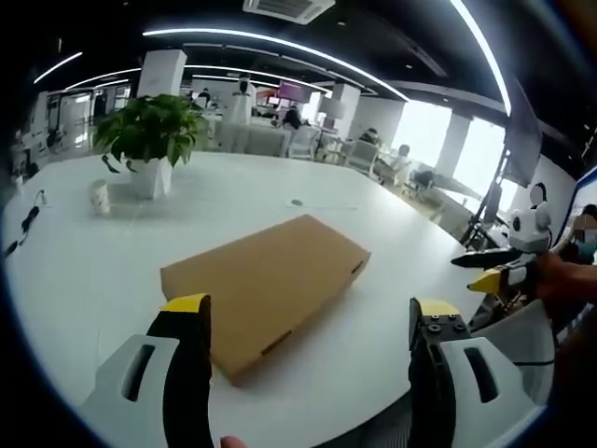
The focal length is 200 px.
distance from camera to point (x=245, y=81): 222 cm
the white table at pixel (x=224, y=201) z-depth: 55 cm
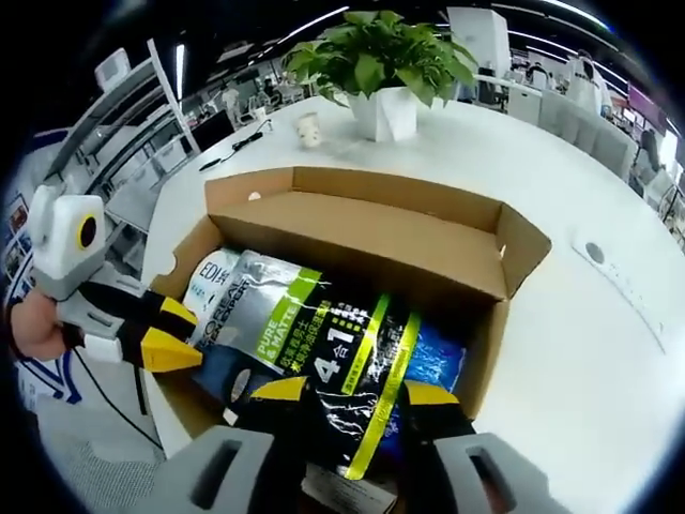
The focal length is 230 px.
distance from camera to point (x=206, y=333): 14 cm
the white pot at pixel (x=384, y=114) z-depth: 36 cm
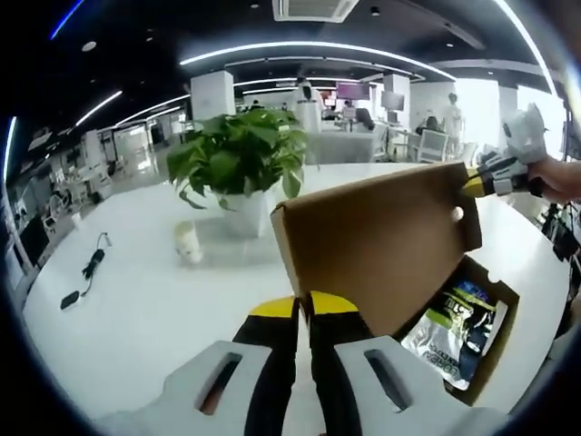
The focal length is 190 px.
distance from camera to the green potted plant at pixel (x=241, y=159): 35 cm
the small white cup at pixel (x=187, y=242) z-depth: 35 cm
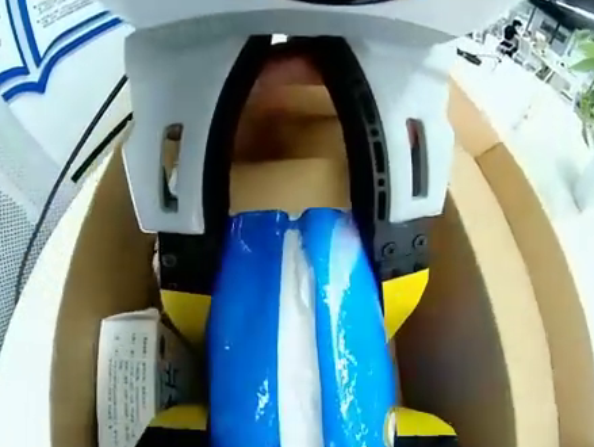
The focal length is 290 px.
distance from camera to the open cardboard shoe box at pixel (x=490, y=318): 8 cm
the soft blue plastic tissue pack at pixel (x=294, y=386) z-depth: 7 cm
